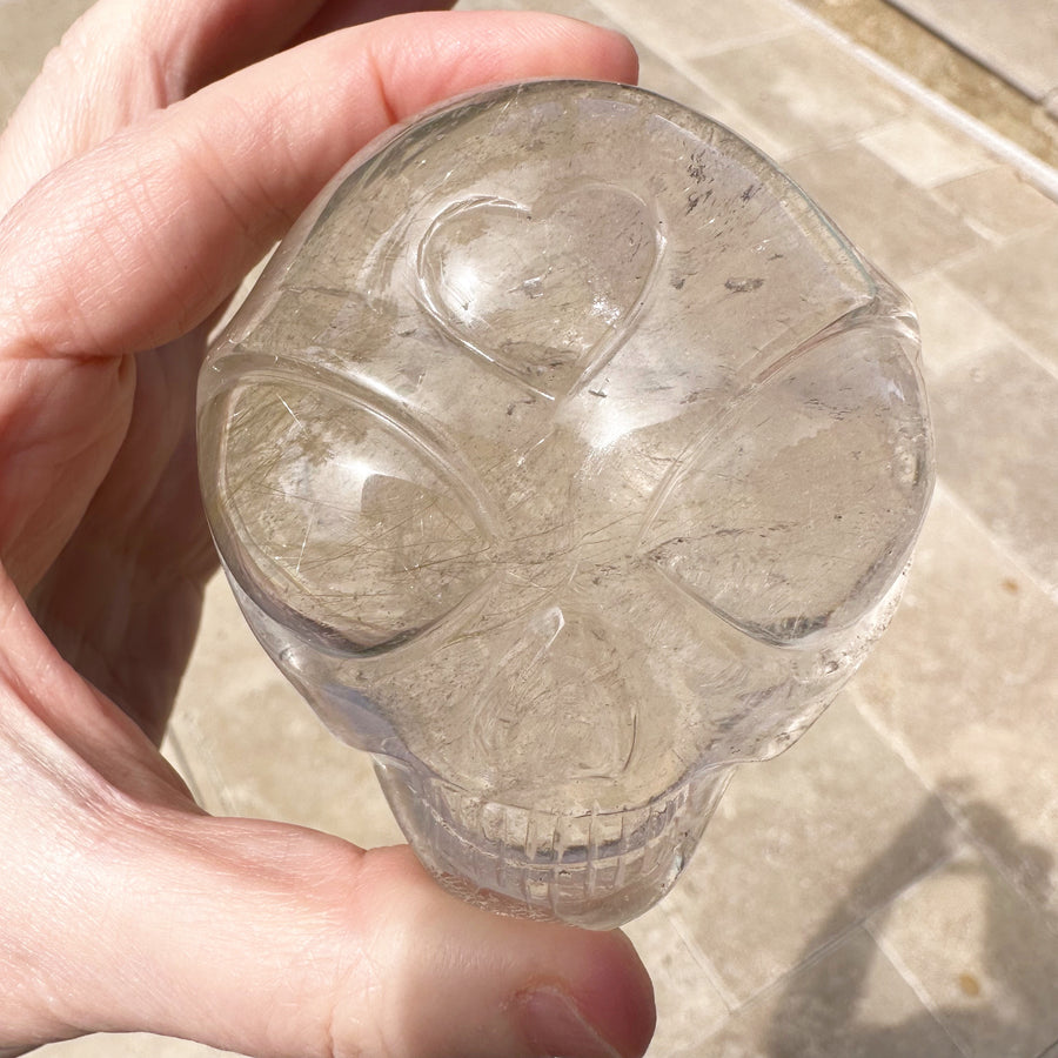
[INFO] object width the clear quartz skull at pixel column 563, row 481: 0.065 meters
